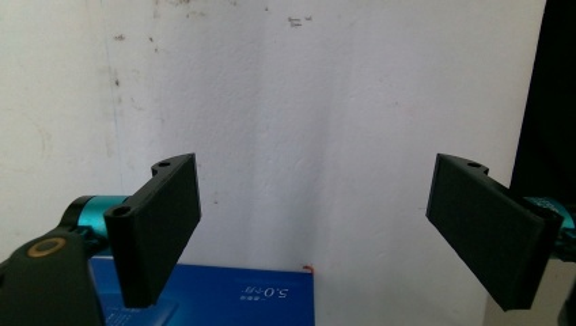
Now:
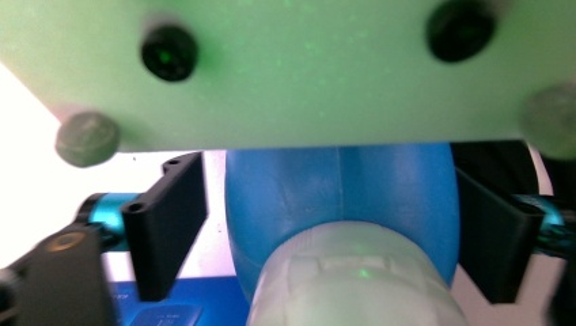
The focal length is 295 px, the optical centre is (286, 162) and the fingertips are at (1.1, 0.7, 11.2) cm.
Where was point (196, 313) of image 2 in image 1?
[168, 309]
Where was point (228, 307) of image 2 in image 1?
[219, 306]
